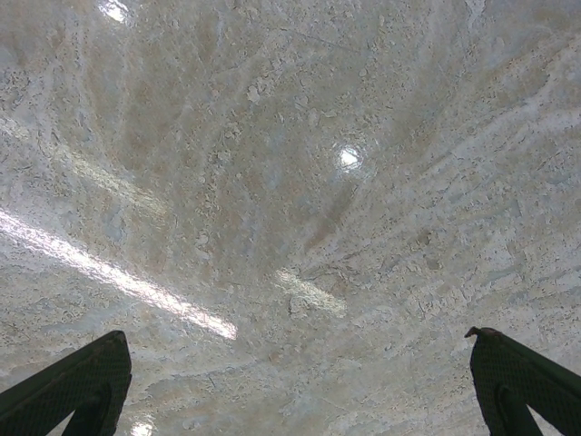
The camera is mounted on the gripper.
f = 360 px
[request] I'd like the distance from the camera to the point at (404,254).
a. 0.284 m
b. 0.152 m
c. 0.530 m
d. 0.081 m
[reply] b
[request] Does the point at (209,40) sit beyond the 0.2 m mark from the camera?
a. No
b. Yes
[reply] a
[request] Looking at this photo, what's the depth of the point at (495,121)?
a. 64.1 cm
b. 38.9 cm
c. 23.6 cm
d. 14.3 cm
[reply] d
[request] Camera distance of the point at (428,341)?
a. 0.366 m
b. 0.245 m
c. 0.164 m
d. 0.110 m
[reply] c
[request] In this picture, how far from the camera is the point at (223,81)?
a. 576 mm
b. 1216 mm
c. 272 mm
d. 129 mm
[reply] d
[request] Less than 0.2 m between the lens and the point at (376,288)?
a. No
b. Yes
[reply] b
